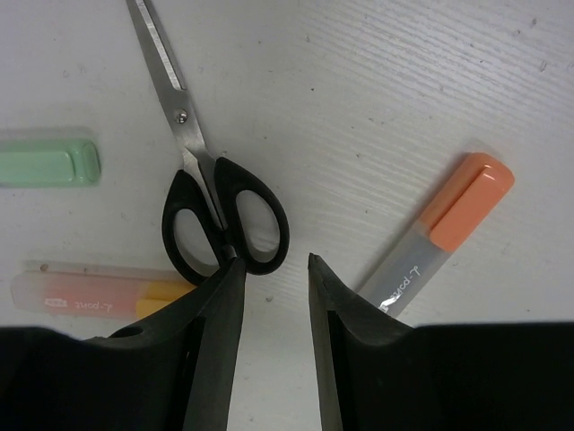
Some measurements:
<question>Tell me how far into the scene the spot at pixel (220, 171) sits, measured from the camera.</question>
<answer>17.1cm</answer>
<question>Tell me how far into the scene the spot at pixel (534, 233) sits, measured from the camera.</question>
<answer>17.6cm</answer>
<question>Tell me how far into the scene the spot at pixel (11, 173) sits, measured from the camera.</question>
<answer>16.7cm</answer>
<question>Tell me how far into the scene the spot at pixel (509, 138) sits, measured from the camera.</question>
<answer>16.3cm</answer>
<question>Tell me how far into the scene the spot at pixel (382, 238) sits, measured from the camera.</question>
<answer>18.1cm</answer>
